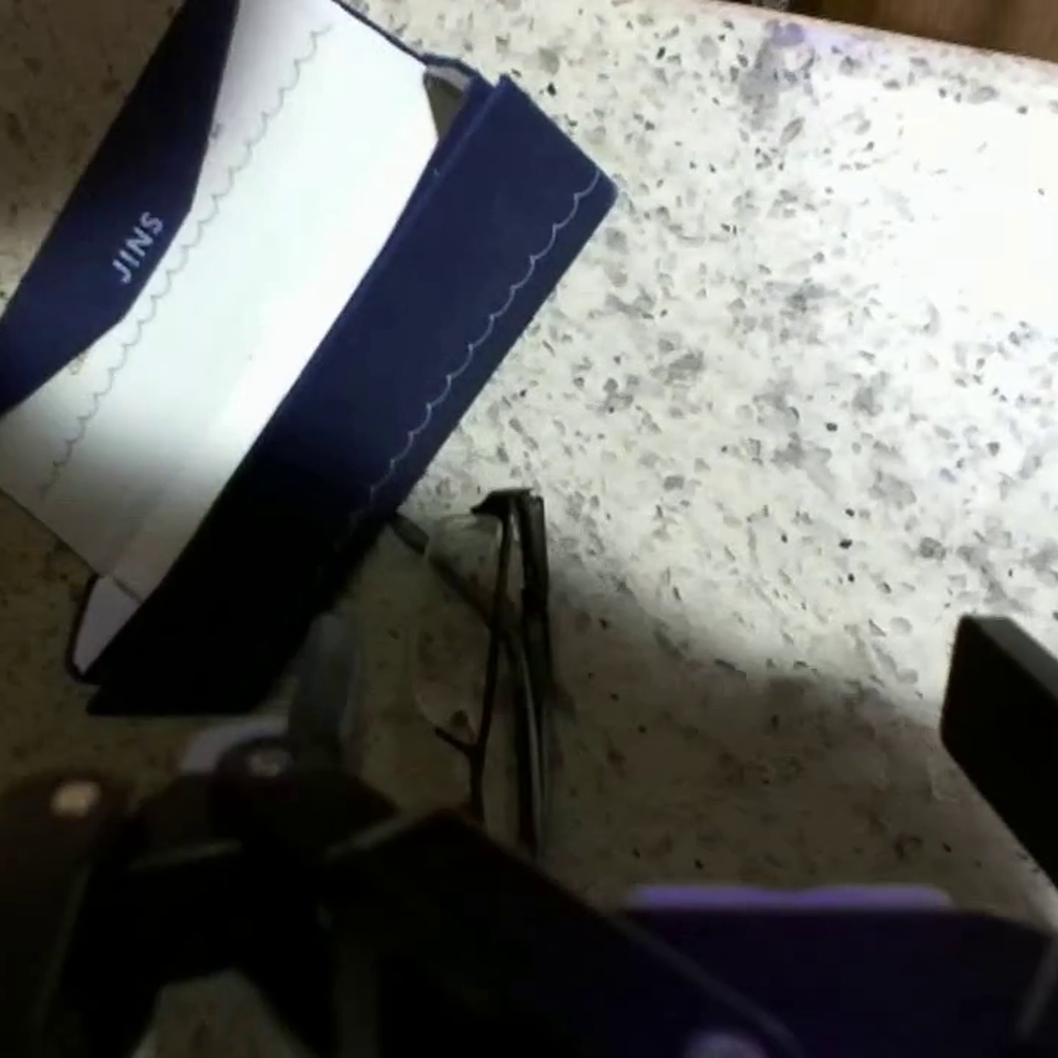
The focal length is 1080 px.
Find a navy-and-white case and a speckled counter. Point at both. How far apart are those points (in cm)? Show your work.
Navy-and-white case: at (315, 403), depth ≈ 22.8 cm
Speckled counter: at (823, 369), depth ≈ 24.7 cm
Difference across the image ≈ 11.4 cm
Depth difference = 24.7 - 22.8 = 1.9 cm
Distance = sqrt(difference across the image^2 + depth difference^2) = sqrt(11.4^2 + 1.9^2) = 11.6 cm
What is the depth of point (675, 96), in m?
0.253
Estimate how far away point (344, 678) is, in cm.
13.6
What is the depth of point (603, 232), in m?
0.259
